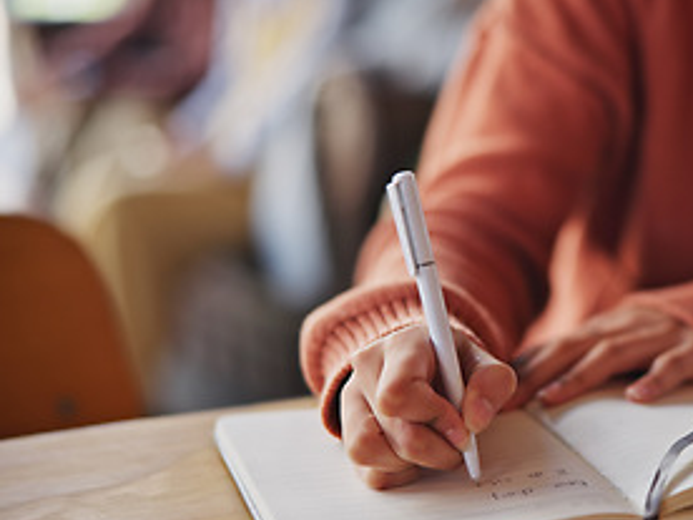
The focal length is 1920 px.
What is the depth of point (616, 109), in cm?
116.3
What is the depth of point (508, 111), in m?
1.114
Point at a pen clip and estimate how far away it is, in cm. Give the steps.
Location: (410, 222)
Endpoints: (400, 172), (415, 275)
Size in pixels = √((415 - 400)² + (275 - 172)²) = 104 px
True size ≈ 4.2 cm
Distance = focal length × true size / size in pixels = 1920 × 4.2 / 104 = 77.5 cm
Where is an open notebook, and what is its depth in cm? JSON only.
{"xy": [573, 478], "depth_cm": 78.3}
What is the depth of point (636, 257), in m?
1.171
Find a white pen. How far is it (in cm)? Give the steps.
Location: (430, 295)
Endpoints: (400, 172), (478, 481)
Size in pixels = √((478 - 400)² + (481 - 172)²) = 319 px
True size ≈ 13.0 cm
Distance = focal length × true size / size in pixels = 1920 × 13.0 / 319 = 78.2 cm
